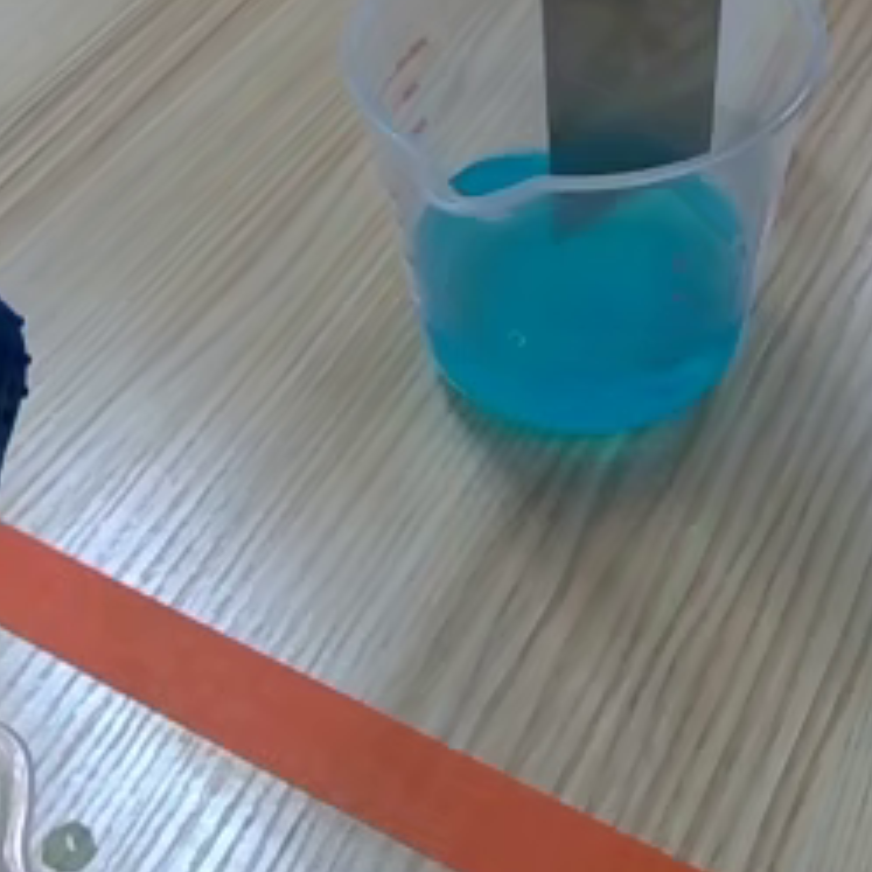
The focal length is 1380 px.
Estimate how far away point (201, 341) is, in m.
0.339
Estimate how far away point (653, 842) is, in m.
0.243
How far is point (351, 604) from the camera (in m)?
0.282
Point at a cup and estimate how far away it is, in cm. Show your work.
Position in the image: (583, 299)
Endpoints: (375, 158), (775, 198)
Size in the image = sqrt((775 - 375)^2 + (198 - 158)^2) = 402 px
Physical size: about 7.9 cm
Depth = focal length * physical size / size in the image = 1380 * 7.9 / 402 = 27.1 cm
